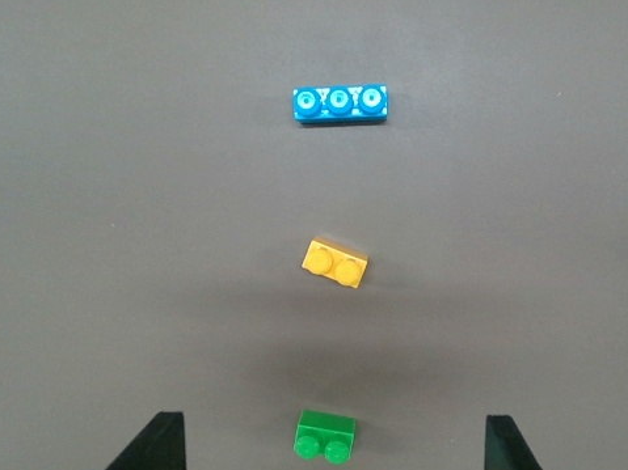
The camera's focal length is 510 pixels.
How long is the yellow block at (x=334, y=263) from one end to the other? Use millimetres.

63

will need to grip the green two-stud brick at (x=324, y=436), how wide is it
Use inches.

2.6

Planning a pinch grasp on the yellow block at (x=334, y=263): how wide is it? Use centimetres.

3.7

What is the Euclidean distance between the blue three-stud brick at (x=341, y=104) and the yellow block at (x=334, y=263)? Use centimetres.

16.1

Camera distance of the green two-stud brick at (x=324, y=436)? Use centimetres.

54.7

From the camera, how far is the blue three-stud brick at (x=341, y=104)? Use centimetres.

49.9

